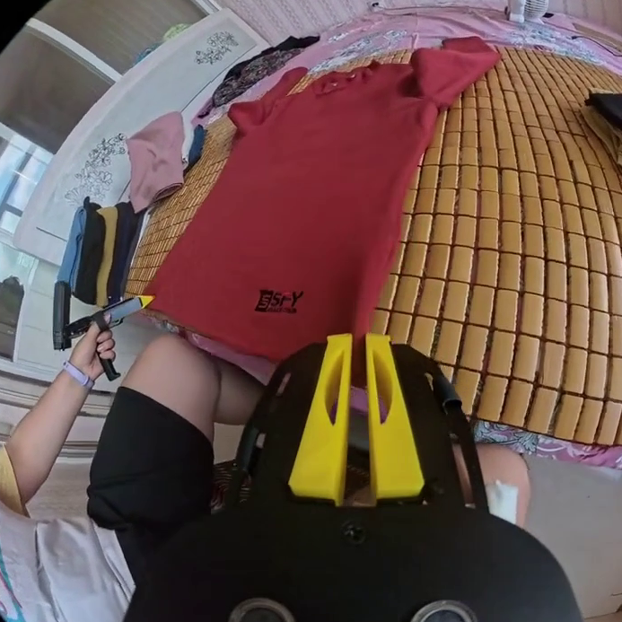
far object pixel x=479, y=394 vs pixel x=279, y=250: pixel x=279, y=250
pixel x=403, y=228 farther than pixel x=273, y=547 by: 9.2in
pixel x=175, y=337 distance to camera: 19.1in
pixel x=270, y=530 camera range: 1.7in
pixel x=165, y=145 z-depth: 28.5in
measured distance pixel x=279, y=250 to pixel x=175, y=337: 12.3in
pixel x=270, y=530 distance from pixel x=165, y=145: 41.8in
